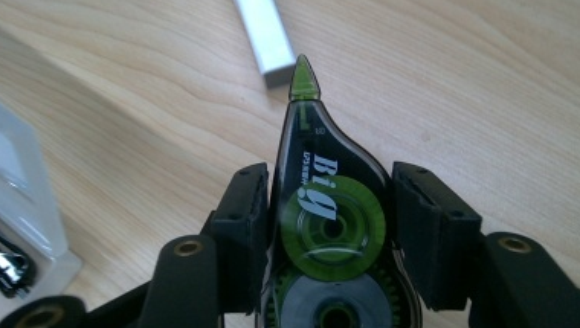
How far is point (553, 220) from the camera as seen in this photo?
0.15m

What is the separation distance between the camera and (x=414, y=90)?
17.9cm

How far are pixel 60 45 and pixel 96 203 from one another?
0.10m

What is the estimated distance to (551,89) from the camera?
0.17 meters

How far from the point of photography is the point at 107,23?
0.21 metres

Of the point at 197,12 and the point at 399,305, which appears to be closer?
the point at 399,305

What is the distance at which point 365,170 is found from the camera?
0.294 feet

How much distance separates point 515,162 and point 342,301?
0.13 m

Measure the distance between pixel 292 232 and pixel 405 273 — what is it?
3.2 cm

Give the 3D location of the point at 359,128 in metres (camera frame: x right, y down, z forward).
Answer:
(0.037, -0.019, 0.175)

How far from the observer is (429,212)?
0.241 ft

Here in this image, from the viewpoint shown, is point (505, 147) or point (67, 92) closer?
point (505, 147)

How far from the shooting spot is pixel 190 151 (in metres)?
0.18

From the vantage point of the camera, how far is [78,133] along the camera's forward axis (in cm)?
18.5

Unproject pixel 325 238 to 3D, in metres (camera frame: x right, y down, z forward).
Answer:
(0.010, 0.020, 0.087)

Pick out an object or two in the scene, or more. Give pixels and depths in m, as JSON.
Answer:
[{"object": "white stick", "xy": [264, 28], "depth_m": 0.172}, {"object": "table", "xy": [473, 73], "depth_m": 0.179}, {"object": "correction tape roller", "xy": [330, 217], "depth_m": 0.088}]

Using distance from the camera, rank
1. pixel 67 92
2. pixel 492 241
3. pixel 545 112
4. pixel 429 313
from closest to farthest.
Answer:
pixel 492 241, pixel 429 313, pixel 545 112, pixel 67 92

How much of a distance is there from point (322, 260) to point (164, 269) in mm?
41
